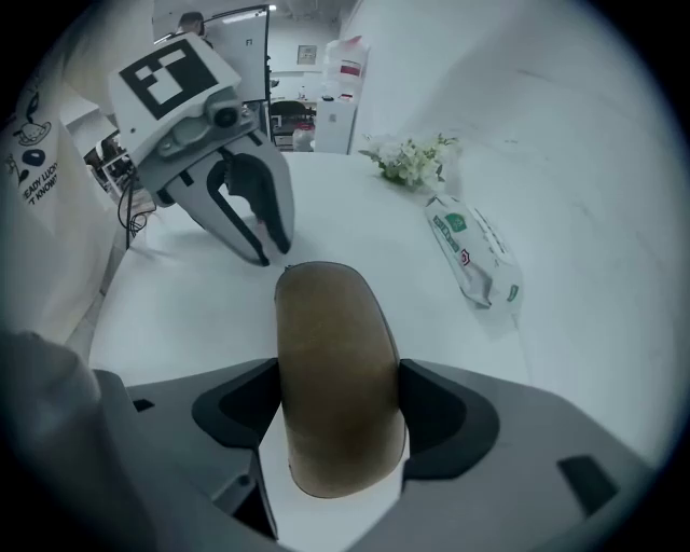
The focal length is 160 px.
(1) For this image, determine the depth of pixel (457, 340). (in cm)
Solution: 15 cm
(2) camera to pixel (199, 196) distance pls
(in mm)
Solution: 90 mm
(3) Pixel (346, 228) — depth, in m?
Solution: 0.22 m
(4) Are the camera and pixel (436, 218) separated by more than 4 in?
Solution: yep
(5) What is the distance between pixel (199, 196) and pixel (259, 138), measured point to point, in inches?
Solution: 3 in
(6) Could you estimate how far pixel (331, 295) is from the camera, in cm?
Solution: 9 cm
